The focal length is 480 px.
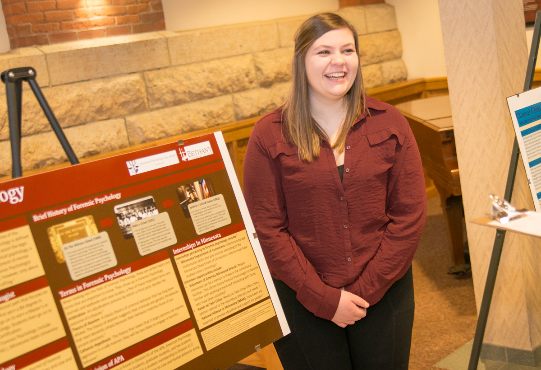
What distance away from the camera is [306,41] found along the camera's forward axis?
60.5 inches

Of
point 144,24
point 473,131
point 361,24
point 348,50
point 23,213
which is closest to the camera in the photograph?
point 23,213

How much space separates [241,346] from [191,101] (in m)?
2.49

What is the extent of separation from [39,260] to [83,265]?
9cm

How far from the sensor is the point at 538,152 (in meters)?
1.71

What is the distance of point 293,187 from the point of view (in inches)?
60.4

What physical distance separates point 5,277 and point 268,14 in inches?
137

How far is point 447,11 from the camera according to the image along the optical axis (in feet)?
7.14

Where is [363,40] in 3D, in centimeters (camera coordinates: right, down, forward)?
(86, -135, 446)

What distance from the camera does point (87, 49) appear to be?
303 cm

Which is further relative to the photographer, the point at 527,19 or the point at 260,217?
the point at 527,19

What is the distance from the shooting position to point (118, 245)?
114 centimetres

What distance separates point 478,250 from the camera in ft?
7.79

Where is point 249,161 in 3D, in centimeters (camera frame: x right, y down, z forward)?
(-7, -8, 157)

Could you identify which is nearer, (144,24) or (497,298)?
(497,298)

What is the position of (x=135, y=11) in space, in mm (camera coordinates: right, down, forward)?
(-954, -1216, 3365)

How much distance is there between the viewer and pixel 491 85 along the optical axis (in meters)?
2.15

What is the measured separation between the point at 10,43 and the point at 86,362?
2.60 m

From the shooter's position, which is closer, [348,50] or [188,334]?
[188,334]

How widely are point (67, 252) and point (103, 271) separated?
0.09 metres

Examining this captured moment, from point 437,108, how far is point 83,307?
3009 millimetres

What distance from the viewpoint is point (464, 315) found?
295cm

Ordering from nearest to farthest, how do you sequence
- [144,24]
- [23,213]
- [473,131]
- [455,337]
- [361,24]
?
[23,213], [473,131], [455,337], [144,24], [361,24]
